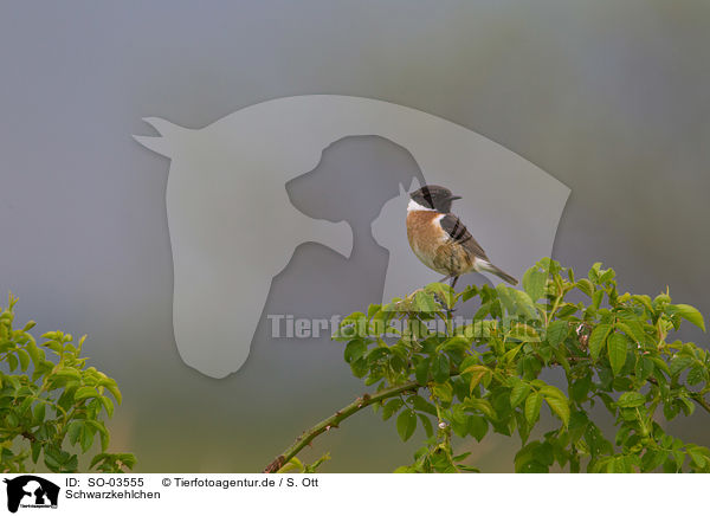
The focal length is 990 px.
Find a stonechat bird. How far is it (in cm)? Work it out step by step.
Position in the image: (445, 237)
Endpoints: (410, 194), (511, 284)
Size in the image = sqrt((511 - 410)^2 + (284 - 194)^2) = 135 px
Physical size ≈ 11.7 cm
Distance from the camera = focal length * physical size / size in the image = 990 * 11.7 / 135 = 85.8 cm
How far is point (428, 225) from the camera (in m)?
0.852
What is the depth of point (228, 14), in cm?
96.4
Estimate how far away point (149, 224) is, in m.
0.940
